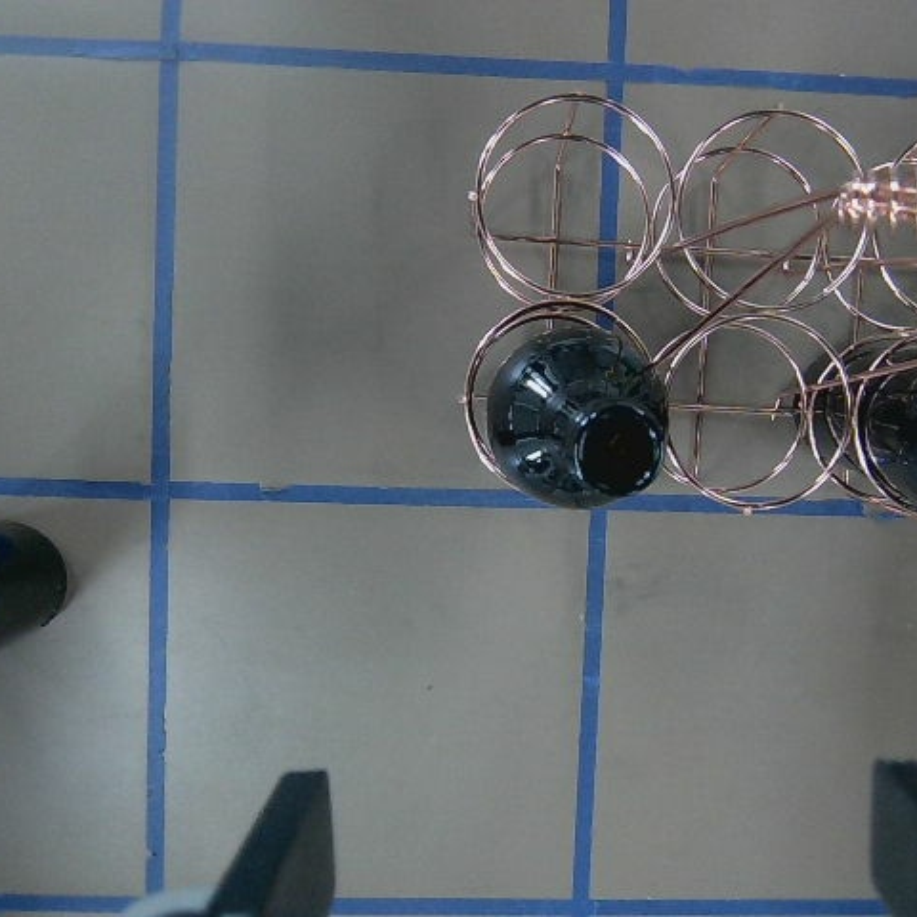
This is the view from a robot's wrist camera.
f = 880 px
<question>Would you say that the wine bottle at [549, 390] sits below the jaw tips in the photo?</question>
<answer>no</answer>
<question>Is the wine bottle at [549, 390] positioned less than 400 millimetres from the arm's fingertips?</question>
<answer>yes</answer>
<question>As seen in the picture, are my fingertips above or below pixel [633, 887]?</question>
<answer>above</answer>
